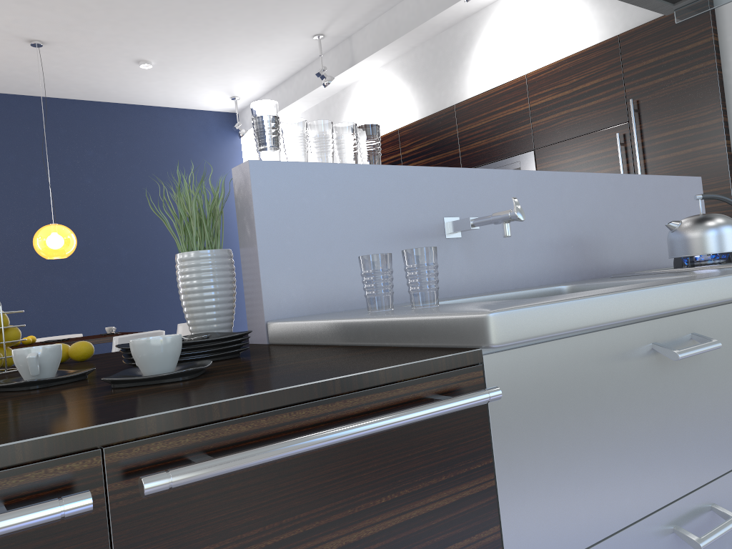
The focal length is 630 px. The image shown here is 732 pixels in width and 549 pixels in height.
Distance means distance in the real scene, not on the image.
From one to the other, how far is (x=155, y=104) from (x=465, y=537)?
7.87 m

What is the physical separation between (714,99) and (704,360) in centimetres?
313

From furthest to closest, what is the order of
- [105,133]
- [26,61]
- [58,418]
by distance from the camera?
[105,133], [26,61], [58,418]

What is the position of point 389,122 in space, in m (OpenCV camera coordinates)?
(0.24, -1.55, 6.45)

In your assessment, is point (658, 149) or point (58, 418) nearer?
point (58, 418)

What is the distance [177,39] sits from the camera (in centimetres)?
602

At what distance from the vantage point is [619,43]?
431 cm

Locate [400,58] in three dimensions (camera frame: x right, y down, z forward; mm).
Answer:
(341, -2129, 6240)

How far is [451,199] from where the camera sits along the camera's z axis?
191 cm

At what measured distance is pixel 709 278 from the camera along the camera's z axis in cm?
132

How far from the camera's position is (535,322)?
0.99 m

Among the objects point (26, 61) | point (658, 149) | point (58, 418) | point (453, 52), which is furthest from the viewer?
point (26, 61)

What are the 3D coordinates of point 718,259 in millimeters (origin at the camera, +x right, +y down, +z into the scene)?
(1125, -49, 2022)

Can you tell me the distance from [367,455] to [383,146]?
5851 mm

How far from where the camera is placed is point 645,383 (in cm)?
119

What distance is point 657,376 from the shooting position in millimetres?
1218

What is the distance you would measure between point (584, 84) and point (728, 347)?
11.8 feet

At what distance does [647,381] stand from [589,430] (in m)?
0.20

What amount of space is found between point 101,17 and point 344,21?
2146mm

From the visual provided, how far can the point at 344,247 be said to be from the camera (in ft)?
5.48

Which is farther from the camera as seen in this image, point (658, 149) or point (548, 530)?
point (658, 149)

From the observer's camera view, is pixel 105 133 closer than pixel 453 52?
No

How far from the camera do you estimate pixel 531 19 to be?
4.95 meters
